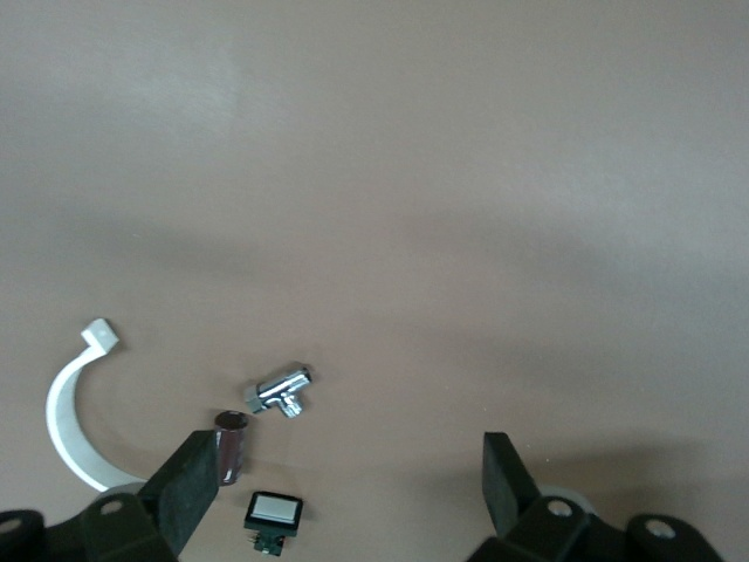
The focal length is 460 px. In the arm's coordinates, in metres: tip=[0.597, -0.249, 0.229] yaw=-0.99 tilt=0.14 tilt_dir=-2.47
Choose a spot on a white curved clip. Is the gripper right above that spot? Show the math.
White curved clip: pixel (73, 419)
Where the gripper would land: (362, 296)
Gap right in the image ≈ -0.273 m
Gap up in the image ≈ -0.115 m
Image right, in the arm's axes = (cos(yaw), sin(yaw)) = (cos(-0.99), sin(-0.99)) = (0.549, -0.836)
Image up, in the arm's axes = (-sin(yaw), cos(yaw)) = (0.836, 0.549)
Move = gap right × image right + gap up × image up = -0.273 × (0.549, -0.836) + (-0.115) × (0.836, 0.549) = (-0.246, 0.165) m
Target = tip + move = (0.597, -0.249) + (-0.246, 0.165) = (0.351, -0.084) m
Length of the move = √((-0.246)² + 0.165²) = 0.296 m
Lined up (within 0.02 m)? 0.296 ≥ 0.02, so no
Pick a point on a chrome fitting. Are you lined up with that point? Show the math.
Chrome fitting: pixel (281, 390)
Where the gripper would land: (362, 296)
Gap right in the image ≈ -0.073 m
Gap up in the image ≈ -0.080 m
Image right, in the arm's axes = (cos(yaw), sin(yaw)) = (cos(-0.99), sin(-0.99)) = (0.549, -0.836)
Image up, in the arm's axes = (-sin(yaw), cos(yaw)) = (0.836, 0.549)
Move = gap right × image right + gap up × image up = -0.073 × (0.549, -0.836) + (-0.080) × (0.836, 0.549) = (-0.107, 0.017) m
Target = tip + move = (0.597, -0.249) + (-0.107, 0.017) = (0.490, -0.232) m
Length of the move = √((-0.107)² + 0.017²) = 0.108 m
Lined up (within 0.02 m)? 0.108 ≥ 0.02, so no
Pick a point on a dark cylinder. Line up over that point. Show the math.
Dark cylinder: pixel (229, 443)
Where the gripper would land: (362, 296)
Gap right in the image ≈ -0.121 m
Gap up in the image ≈ -0.128 m
Image right, in the arm's axes = (cos(yaw), sin(yaw)) = (cos(-0.99), sin(-0.99)) = (0.549, -0.836)
Image up, in the arm's axes = (-sin(yaw), cos(yaw)) = (0.836, 0.549)
Move = gap right × image right + gap up × image up = -0.121 × (0.549, -0.836) + (-0.128) × (0.836, 0.549) = (-0.173, 0.031) m
Target = tip + move = (0.597, -0.249) + (-0.173, 0.031) = (0.424, -0.218) m
Length of the move = √((-0.173)² + 0.031²) = 0.176 m
Lined up to begin with (within 0.02 m)? 0.176 ≥ 0.02, so no
